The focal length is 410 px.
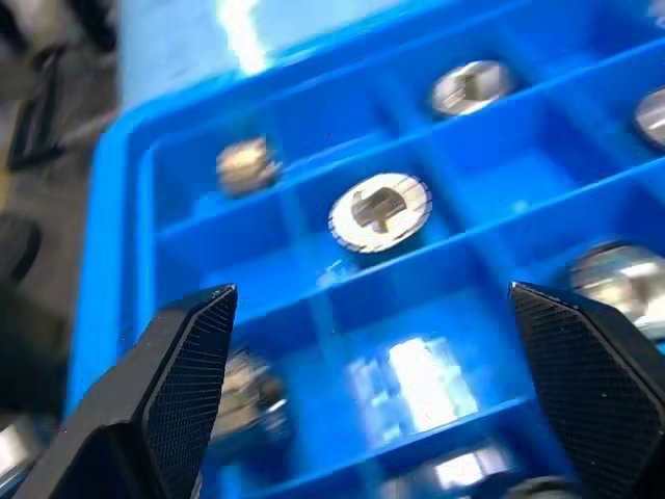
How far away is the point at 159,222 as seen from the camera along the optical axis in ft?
0.526

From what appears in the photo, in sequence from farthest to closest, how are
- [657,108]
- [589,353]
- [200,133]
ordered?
1. [200,133]
2. [657,108]
3. [589,353]

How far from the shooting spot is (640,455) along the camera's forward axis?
0.202 feet

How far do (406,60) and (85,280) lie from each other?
151 millimetres

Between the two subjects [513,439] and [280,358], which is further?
[280,358]

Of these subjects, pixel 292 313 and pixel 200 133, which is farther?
pixel 200 133

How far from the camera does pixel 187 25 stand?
0.314 meters

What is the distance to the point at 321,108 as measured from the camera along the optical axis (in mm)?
181

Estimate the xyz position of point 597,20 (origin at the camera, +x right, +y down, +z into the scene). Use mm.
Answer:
(118, -99, 176)

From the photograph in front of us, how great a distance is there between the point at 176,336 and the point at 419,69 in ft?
0.511

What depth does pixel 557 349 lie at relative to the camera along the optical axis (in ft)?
0.272

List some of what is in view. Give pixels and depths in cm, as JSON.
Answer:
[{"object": "roller", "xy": [378, 211], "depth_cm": 15.0}]

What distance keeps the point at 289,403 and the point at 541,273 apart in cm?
9.9

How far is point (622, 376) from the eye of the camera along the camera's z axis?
0.065 metres

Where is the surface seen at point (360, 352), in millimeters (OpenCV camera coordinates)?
(12, 37, 147)

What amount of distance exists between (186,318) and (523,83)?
15.8 cm

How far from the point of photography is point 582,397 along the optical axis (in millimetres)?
75

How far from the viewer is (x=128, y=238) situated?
146 mm
